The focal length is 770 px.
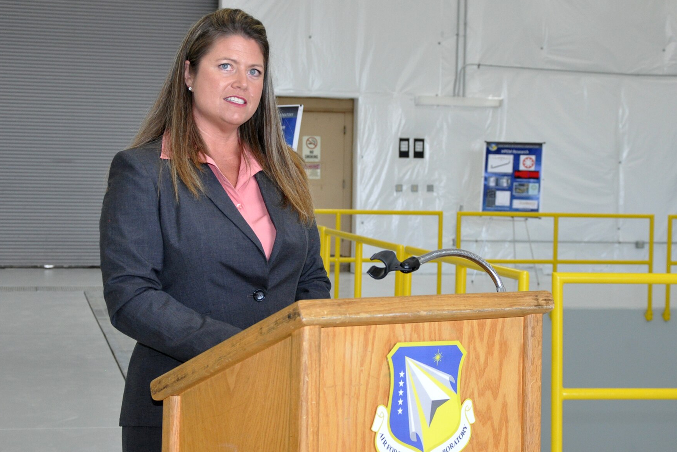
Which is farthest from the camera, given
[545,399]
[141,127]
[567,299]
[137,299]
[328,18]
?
[328,18]

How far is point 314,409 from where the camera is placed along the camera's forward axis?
3.47ft

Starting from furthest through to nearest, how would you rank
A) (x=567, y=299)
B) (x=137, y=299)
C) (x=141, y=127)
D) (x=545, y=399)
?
1. (x=567, y=299)
2. (x=545, y=399)
3. (x=141, y=127)
4. (x=137, y=299)

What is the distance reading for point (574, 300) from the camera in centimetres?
829

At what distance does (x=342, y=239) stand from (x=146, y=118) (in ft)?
30.4

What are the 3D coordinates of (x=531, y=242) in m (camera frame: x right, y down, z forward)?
(2.78, 0.24, 11.00)

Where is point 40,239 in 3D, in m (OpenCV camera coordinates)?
(-4.19, 0.19, 10.82)

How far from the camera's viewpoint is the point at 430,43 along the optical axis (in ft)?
35.6

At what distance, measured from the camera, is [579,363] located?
25.4ft

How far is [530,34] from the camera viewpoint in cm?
1103

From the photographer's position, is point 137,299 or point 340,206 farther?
point 340,206

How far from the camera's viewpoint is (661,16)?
37.0 feet

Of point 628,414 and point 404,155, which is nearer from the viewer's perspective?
point 628,414

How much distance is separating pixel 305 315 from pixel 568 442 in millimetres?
7709

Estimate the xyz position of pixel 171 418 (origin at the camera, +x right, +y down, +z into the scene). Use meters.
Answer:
(-0.29, 0.34, 1.34)

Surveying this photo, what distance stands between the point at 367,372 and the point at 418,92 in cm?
998

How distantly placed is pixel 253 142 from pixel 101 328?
538 centimetres

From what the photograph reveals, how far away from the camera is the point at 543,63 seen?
11.1 metres

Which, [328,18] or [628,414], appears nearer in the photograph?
[628,414]

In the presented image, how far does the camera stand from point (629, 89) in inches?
443

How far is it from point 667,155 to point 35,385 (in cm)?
955

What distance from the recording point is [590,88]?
1115 centimetres

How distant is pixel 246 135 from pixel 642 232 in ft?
34.3
